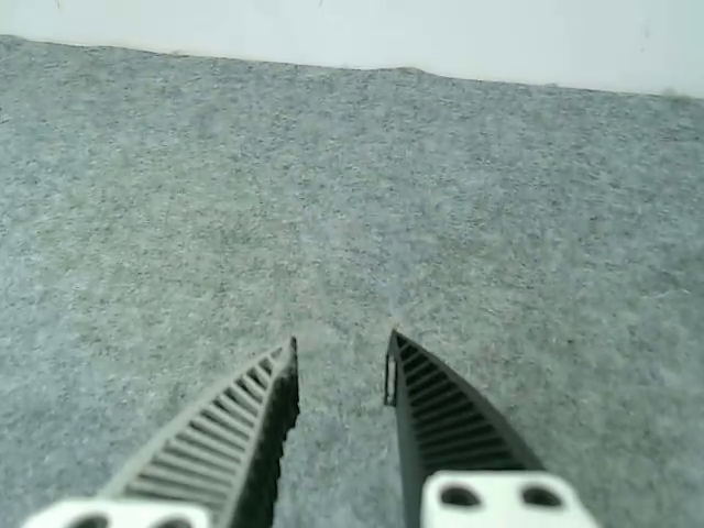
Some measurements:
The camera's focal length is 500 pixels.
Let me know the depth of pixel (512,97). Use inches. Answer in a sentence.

Pixel (512,97) lies at roughly 14.1in from the camera.

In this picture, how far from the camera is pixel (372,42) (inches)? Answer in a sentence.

The range from the camera to pixel (372,42) is 14.7in.

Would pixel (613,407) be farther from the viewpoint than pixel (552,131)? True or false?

false

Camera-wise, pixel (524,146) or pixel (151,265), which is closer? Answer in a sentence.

In the depth comparison of pixel (524,146) and pixel (151,265), the closer one is pixel (151,265).

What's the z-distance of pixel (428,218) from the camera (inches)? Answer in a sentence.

Pixel (428,218) appears at a camera distance of 11.2in.

